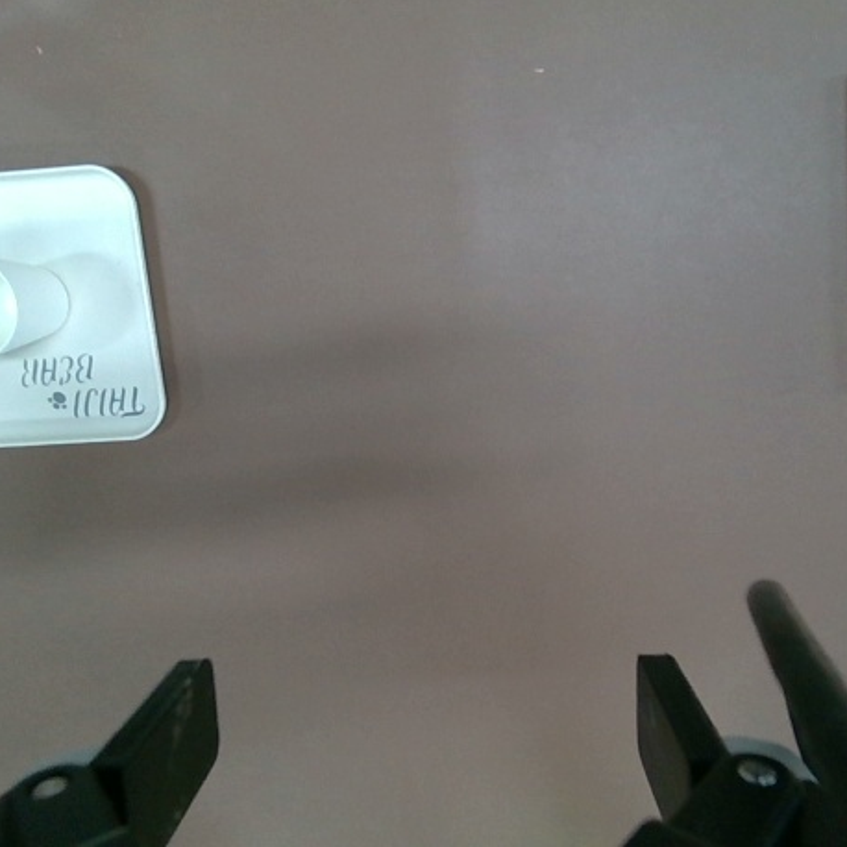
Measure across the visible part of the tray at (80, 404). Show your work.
Actual size: about 22.4 cm
Edges: (6, 173), (23, 446)
Size in the image = sqrt((23 - 6)^2 + (446 - 173)^2) = 274 px
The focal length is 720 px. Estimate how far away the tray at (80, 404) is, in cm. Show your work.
Depth = focal length * actual size / size in the image = 720 * 22.4 / 274 = 58.9 cm
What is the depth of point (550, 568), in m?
0.609
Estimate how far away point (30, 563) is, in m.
0.631
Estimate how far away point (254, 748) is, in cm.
65.8
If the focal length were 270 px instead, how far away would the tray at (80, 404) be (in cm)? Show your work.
Depth = focal length * actual size / size in the image = 270 * 22.4 / 274 = 22.1 cm
